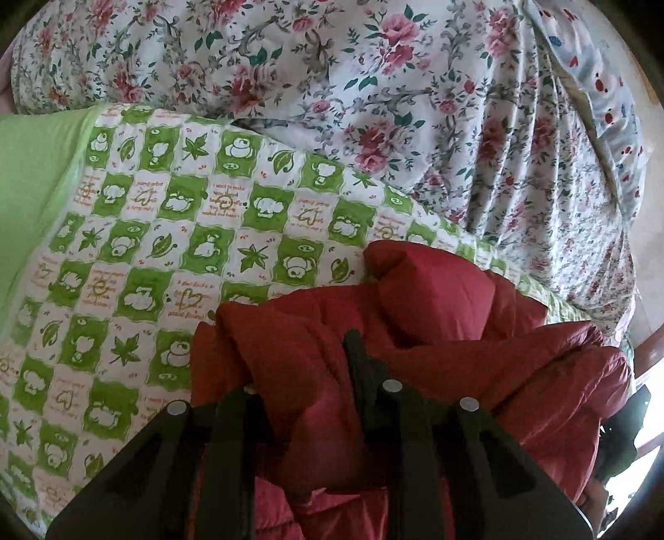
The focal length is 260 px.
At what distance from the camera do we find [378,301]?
0.641 ft

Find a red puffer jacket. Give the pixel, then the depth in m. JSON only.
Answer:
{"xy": [435, 299], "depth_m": 0.180}

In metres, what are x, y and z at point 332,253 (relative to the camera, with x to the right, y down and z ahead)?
(0.011, -0.017, 0.231)

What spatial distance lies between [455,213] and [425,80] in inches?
6.49

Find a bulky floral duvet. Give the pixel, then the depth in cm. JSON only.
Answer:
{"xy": [373, 103], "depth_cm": 18.0}

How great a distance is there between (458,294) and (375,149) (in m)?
0.150

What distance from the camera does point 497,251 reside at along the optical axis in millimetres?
308

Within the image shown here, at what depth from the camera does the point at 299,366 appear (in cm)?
9.0

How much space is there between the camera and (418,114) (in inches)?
7.13

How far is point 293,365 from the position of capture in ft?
0.297

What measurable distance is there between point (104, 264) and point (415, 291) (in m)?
0.252

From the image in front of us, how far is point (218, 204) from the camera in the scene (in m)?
0.209

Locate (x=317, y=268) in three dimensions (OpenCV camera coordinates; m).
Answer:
(-0.003, -0.003, 0.224)

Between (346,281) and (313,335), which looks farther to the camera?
(346,281)

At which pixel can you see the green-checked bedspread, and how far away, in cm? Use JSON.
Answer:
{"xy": [166, 233], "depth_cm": 18.9}

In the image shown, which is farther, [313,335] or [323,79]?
[323,79]

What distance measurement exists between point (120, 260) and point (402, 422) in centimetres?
22.0

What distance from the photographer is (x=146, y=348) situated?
0.146 metres

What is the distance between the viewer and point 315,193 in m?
0.221

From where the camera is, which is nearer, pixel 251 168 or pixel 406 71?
pixel 406 71
